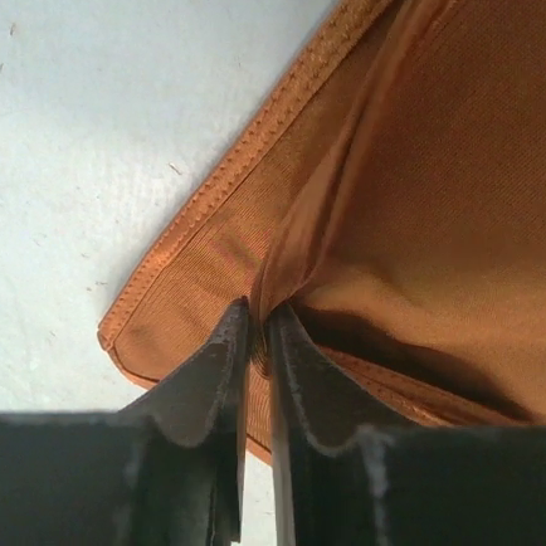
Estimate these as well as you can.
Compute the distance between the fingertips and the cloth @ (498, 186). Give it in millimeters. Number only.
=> 68
